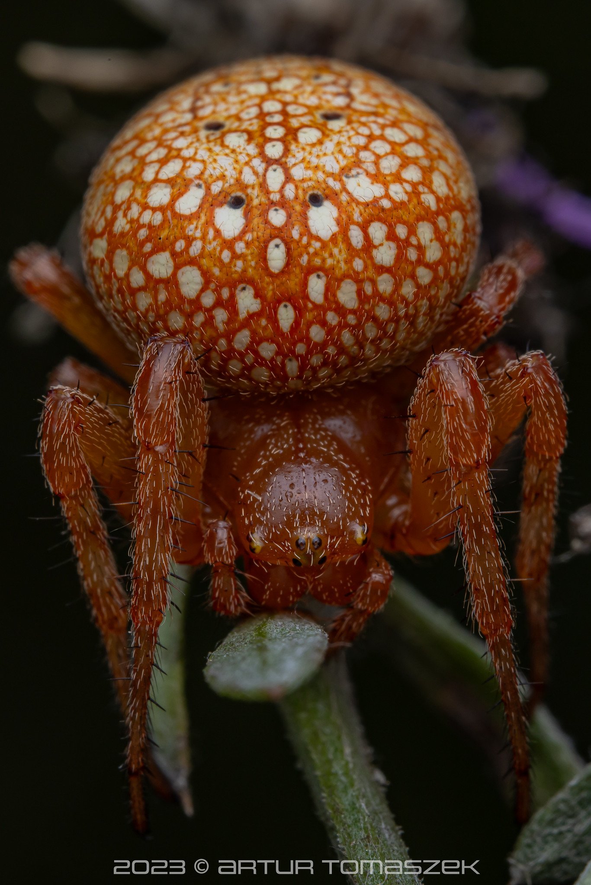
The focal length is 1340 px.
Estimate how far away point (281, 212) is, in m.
0.03
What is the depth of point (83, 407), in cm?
3.2
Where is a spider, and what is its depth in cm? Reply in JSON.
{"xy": [293, 370], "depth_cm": 3.1}
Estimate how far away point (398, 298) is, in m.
0.03
